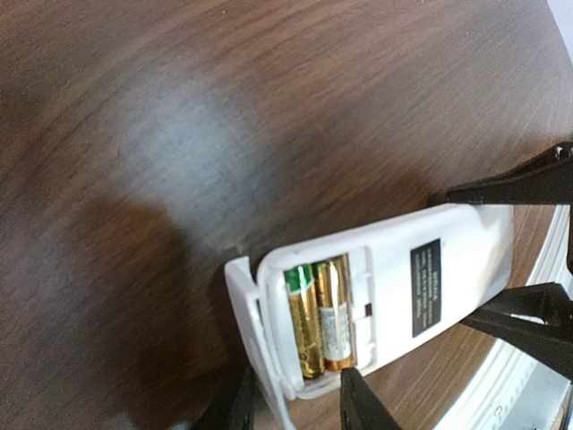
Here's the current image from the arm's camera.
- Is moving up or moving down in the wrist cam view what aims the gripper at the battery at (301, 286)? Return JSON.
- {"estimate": "up"}
